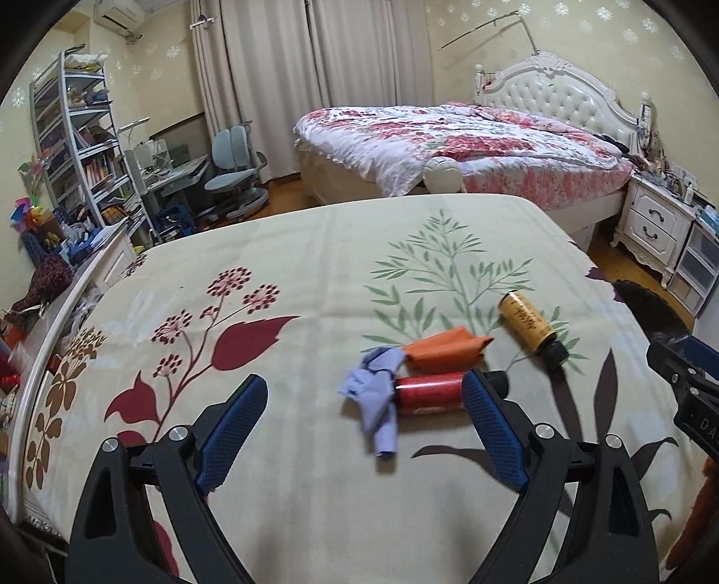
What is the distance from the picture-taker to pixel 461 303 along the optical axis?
0.737 ft

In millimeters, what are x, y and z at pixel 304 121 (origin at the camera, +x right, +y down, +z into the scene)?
(-384, -1229, 1565)

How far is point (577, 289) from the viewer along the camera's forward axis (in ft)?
0.72

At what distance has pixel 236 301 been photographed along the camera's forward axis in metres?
0.27

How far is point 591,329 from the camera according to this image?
7.23 inches

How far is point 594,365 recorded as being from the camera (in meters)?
0.16

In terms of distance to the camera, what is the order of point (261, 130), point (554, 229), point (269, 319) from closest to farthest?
point (269, 319)
point (554, 229)
point (261, 130)

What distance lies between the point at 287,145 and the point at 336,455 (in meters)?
2.90

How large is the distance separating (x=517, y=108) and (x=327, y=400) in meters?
2.87

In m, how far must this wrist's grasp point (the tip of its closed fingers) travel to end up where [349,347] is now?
0.07

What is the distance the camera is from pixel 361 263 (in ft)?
0.94

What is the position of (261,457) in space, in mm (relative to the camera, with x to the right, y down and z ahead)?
(-63, 99, 147)

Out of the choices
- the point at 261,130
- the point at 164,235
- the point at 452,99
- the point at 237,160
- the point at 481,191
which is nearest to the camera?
the point at 481,191

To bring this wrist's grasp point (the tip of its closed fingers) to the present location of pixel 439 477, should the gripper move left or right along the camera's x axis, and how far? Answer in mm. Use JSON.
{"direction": "right", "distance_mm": 44}

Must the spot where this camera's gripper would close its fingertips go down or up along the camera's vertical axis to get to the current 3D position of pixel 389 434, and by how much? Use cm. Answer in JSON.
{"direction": "down", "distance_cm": 3.8}

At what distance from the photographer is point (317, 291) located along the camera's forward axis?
10.23 inches

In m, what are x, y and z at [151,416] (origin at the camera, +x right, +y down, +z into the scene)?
(-0.178, 0.097, 0.169)

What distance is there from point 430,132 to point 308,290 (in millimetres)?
806

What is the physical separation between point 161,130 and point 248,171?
3.983ft

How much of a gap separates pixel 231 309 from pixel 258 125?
2.69m

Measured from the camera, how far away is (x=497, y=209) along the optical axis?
356 mm

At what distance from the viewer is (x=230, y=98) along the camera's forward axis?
72.54 inches

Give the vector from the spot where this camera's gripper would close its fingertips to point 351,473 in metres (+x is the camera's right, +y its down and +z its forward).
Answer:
(-0.005, 0.063, 0.006)

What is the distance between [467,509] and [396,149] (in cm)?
75.7

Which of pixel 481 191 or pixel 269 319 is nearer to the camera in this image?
pixel 269 319

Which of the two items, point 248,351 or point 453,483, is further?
point 248,351

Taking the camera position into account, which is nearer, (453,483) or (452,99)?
(453,483)
